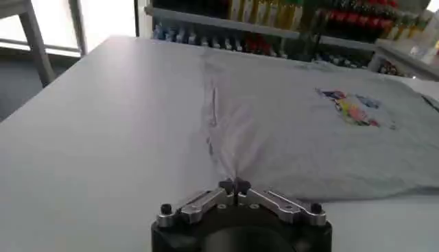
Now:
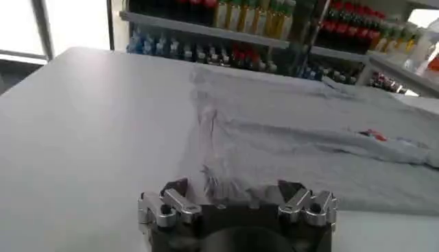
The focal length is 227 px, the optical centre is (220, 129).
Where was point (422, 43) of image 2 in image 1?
[428, 30]
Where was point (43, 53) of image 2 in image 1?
[77, 47]
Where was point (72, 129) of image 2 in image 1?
[118, 87]
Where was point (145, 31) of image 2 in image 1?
[166, 25]
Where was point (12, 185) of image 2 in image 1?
[89, 113]
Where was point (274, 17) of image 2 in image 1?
[285, 9]
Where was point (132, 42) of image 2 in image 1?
[155, 33]
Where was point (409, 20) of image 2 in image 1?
[428, 9]
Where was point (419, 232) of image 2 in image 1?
[353, 157]
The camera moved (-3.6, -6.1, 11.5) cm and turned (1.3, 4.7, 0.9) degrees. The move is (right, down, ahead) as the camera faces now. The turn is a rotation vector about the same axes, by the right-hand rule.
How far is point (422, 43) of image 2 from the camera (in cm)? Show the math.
In image 1: (428, 30)
Lens distortion: small
Corrected for the turn = (428, 30) rotated by (-1.3, -4.7, -0.9) degrees = (393, 40)
Disparity in x = 393 − 422 = -29 px
Pixels from centre = 393 − 220 = 173 px
Depth = (focal length × move right − pixels from centre × move ahead) / disparity = (227 × (-3.6) − 173 × 11.5) / (-29) = (-817.2 − 1989.5) / (-29) = -2806.7 / (-29) = 96.8 cm
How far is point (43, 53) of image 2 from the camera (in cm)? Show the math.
In image 1: (77, 47)
Lens distortion: small
Corrected for the turn = (77, 47) rotated by (-1.3, -4.7, -0.9) degrees = (49, 51)
Disparity in x = 49 − 43 = 6 px, too small to triangulate
Depth by eye ≈ 168.3 cm
